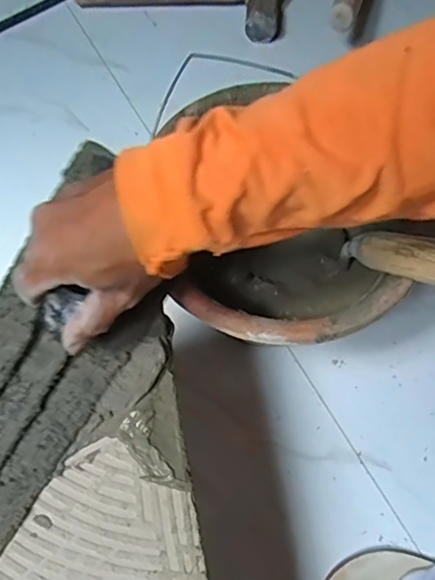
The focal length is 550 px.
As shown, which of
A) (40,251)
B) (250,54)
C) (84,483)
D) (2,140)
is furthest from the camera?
(250,54)

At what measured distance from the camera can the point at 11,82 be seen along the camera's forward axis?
2.603 feet

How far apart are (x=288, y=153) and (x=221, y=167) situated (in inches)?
1.35

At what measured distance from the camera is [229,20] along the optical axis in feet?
2.71

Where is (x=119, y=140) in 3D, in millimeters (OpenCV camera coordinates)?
(-125, -182, 743)

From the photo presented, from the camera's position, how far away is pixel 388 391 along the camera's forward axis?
59.6cm

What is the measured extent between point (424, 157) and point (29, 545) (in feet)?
1.10

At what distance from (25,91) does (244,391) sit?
0.50 meters

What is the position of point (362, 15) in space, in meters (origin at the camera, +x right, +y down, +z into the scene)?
(0.212, -0.387, 0.865)

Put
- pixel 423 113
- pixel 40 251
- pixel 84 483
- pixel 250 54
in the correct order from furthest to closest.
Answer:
pixel 250 54, pixel 84 483, pixel 40 251, pixel 423 113

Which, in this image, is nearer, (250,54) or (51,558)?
(51,558)

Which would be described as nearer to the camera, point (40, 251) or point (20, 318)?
point (40, 251)

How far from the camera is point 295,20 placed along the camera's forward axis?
87.0cm

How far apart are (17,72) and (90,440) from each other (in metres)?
0.60

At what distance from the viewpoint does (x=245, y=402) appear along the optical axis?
586 mm

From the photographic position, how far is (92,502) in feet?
1.18

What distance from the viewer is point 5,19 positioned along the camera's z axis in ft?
2.81

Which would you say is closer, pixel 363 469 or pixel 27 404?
pixel 27 404

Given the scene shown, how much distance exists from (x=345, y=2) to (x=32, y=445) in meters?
0.65

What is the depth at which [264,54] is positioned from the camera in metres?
0.83

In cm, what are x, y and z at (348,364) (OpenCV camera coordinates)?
(14.8, 8.8, 60.8)

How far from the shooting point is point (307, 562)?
513 mm

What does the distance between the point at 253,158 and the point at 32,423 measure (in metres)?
0.23
